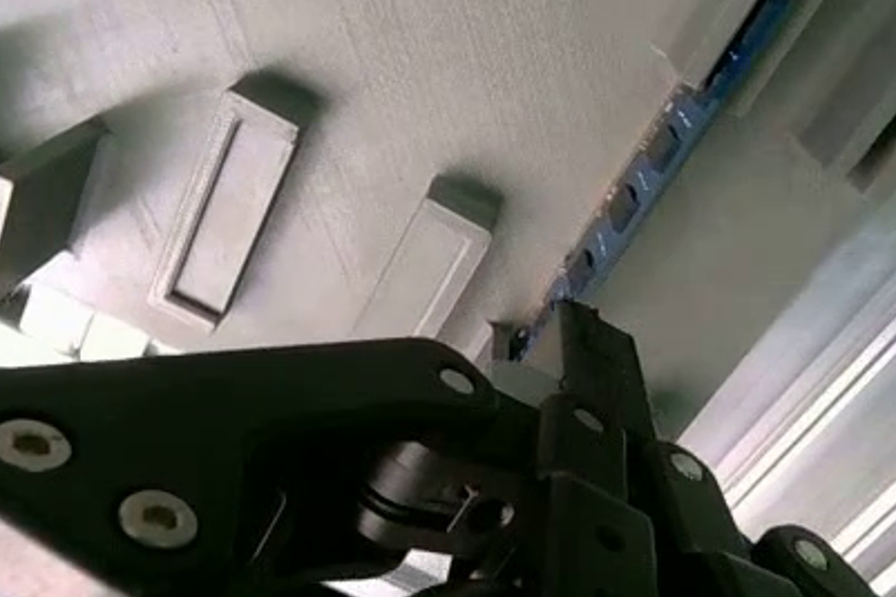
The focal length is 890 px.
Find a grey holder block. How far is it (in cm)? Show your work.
Location: (253, 141)
Edge pixels: (184, 318), (275, 80)
Size in pixels = √((275 - 184)² + (318 - 80)²) = 255 px
Physical size ≈ 6.0 cm
Depth = focal length · physical size / size in pixels = 890 · 6.0 / 255 = 20.9 cm
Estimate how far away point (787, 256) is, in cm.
21.3
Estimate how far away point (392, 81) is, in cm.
19.4
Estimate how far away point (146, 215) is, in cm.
21.2
